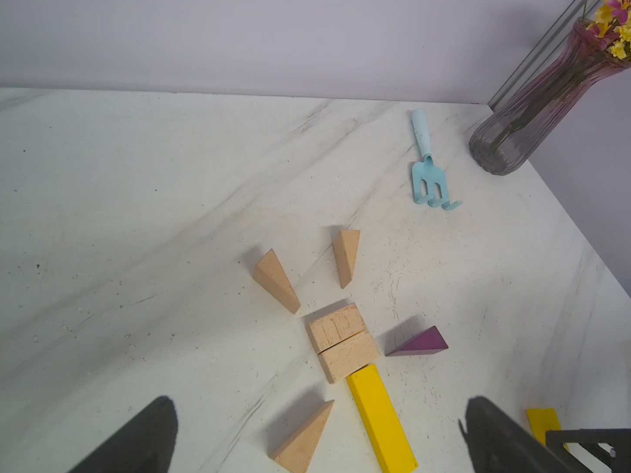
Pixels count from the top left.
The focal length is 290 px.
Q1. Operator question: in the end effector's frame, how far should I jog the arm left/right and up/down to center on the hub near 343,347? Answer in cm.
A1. In the end effector's frame, pointing the fingers straight at the hub near 343,347 calls for a shift of 2 cm to the right and 13 cm down.

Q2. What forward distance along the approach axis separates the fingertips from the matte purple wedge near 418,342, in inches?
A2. Around 7 in to go.

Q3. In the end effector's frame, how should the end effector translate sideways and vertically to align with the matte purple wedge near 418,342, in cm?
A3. The alignment correction needed for the matte purple wedge near 418,342 in the gripper's frame is 10 cm to the right and 14 cm down.

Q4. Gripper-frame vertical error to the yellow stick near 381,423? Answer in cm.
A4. For the arm to point straight at the yellow stick near 381,423, its up/down shift in the end effector's frame is 18 cm down.

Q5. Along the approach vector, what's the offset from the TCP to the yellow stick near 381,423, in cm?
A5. 12 cm more.

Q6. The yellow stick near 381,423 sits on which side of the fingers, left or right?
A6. The answer is right.

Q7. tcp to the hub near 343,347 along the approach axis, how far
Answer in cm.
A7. 16 cm along the approach axis.

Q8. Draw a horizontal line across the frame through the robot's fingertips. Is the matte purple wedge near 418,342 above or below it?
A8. The matte purple wedge near 418,342 appears above the robot's fingertips in the frame.

